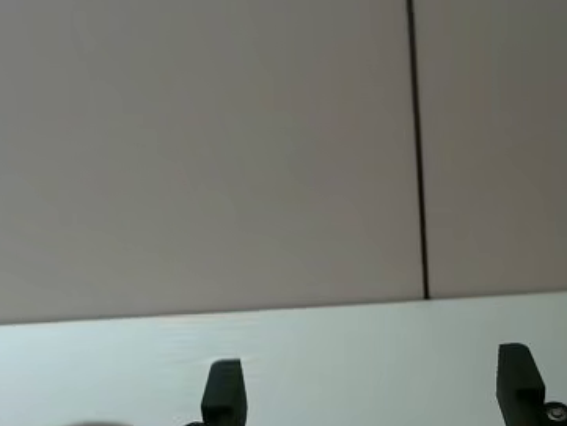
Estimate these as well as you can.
What is the depth value of the spot at pixel 314,324? Roughly is fine. Answer in a sentence.
The picture puts the spot at pixel 314,324 at a depth of 457 millimeters.
How far is the spot at pixel 563,231 from where the picture was taken? Roughly is fine. Answer in a sentence.
From the look of it, the spot at pixel 563,231 is 405 millimeters from the camera.
What's the depth of the spot at pixel 410,131 in this frame? Roughly is fine. Answer in a sentence.
The depth of the spot at pixel 410,131 is 380 millimeters.
